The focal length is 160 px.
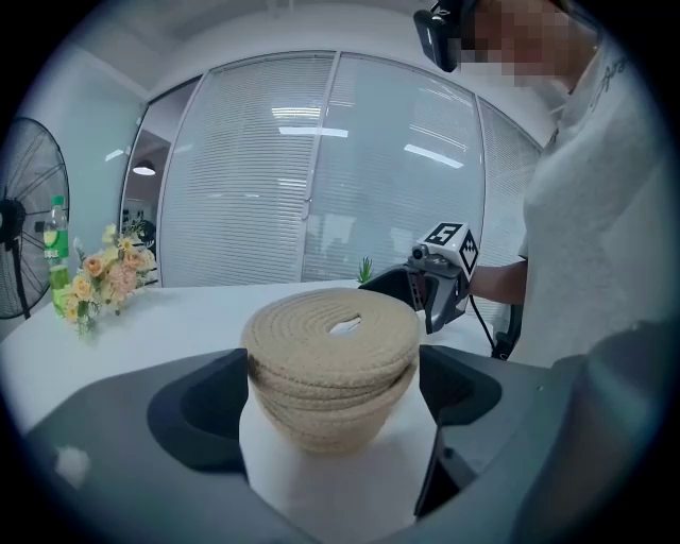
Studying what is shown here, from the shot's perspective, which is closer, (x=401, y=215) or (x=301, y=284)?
(x=301, y=284)

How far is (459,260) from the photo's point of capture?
193 mm

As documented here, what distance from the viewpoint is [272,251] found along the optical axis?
0.823 meters

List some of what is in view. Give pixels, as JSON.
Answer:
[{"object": "green bottle", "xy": [56, 239]}, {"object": "flower bouquet", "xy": [101, 279]}, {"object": "box", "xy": [332, 362]}]

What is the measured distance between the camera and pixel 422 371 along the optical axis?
0.081 metres

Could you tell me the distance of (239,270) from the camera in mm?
839

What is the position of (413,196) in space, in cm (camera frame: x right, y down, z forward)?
(41.0, -41.5, 78.6)

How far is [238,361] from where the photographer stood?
7.2 cm

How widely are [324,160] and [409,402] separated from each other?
0.967m

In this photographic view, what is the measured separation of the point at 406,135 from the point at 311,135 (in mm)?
537

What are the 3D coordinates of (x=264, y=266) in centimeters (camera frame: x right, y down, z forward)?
(-41.4, -2.9, 83.6)

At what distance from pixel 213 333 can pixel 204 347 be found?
0.140ft

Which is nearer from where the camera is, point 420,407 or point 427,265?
point 420,407

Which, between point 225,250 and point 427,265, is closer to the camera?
point 427,265

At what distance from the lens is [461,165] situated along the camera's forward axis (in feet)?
2.444

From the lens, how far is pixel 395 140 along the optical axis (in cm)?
72.4

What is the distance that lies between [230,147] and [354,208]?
856mm

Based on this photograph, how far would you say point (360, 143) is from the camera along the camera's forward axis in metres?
0.729
